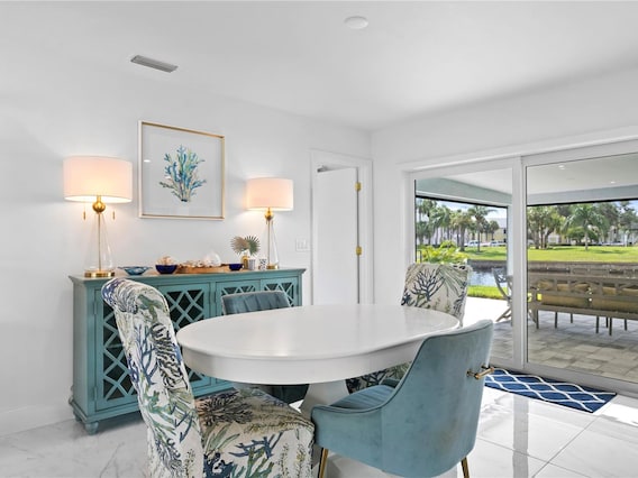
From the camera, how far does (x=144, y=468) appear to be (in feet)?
7.64

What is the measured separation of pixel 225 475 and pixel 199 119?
284 cm

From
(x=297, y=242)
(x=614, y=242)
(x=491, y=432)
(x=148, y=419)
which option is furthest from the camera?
(x=297, y=242)

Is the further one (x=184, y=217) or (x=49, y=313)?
(x=184, y=217)

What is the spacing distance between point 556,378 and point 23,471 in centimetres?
373

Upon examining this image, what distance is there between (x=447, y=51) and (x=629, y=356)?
2.65 meters

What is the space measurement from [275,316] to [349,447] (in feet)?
2.83

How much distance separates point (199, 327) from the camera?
81.5 inches

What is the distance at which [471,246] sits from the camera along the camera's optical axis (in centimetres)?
433

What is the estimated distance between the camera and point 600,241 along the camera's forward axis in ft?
11.3

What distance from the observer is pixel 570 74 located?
10.6 feet

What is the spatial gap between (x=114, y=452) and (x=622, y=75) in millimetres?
4191

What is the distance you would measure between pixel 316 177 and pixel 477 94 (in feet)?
5.51

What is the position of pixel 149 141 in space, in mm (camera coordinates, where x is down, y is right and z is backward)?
(-733, -1273, -3379)

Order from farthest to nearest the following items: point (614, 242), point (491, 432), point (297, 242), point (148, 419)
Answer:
point (297, 242), point (614, 242), point (491, 432), point (148, 419)

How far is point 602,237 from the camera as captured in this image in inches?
135

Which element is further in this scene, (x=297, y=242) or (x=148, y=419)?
(x=297, y=242)

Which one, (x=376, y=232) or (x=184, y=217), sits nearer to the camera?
(x=184, y=217)

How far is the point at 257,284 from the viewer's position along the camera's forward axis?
3.47 meters

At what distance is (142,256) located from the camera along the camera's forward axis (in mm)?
3341

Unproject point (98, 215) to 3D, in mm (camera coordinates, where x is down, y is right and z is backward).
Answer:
(-158, -1513, -3085)

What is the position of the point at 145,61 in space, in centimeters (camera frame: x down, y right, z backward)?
(-120, -117, -302)

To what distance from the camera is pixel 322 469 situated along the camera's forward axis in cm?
180
